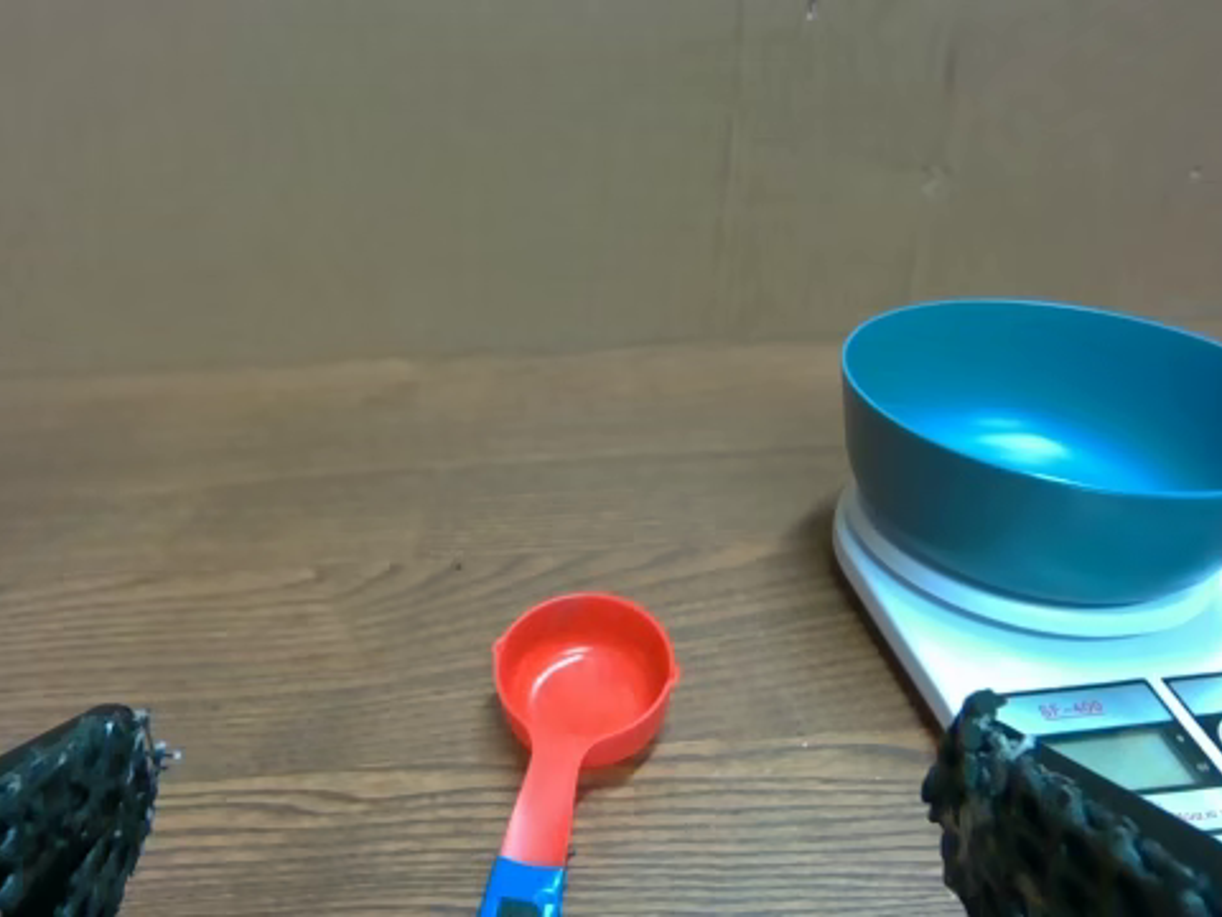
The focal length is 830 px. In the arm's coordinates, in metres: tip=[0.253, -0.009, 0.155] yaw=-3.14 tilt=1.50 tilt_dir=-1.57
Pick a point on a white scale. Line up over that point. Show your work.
White scale: pixel (1190, 714)
Spot straight below the gripper: below the picture
Offset right in the picture: about 0.216 m
Offset up in the picture: about 0.136 m
Picture right, in the arm's axes = (cos(yaw), sin(yaw)) = (cos(-3.14), sin(-3.14)) = (-1.000, -0.002)
Picture up, in the arm's axes = (-sin(yaw), cos(yaw)) = (0.002, -1.000)
Move = offset right * picture right + offset up * picture up = 0.216 * (-1.000, -0.002) + 0.136 * (0.002, -1.000) = (-0.216, -0.136) m
New position = tip + move = (0.253, -0.009) + (-0.216, -0.136) = (0.037, -0.145) m
Distance to move = sqrt((-0.216)^2 + (-0.136)^2) = 0.255 m
Lined up before moving (within 0.02 m)? 0.255 >= 0.02, so no
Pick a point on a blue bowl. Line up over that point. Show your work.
Blue bowl: pixel (1085, 444)
Spot straight below the gripper: below the picture
Offset right in the picture: about 0.245 m
Offset up in the picture: about 0.271 m
Picture right, in the arm's axes = (cos(yaw), sin(yaw)) = (cos(-3.14), sin(-3.14)) = (-1.000, -0.002)
Picture up, in the arm's axes = (-sin(yaw), cos(yaw)) = (0.002, -1.000)
Move = offset right * picture right + offset up * picture up = 0.245 * (-1.000, -0.002) + 0.271 * (0.002, -1.000) = (-0.244, -0.271) m
New position = tip + move = (0.253, -0.009) + (-0.244, -0.271) = (0.009, -0.280) m
Distance to move = sqrt((-0.244)^2 + (-0.271)^2) = 0.365 m
Lined up before moving (within 0.02 m)? 0.365 >= 0.02, so no
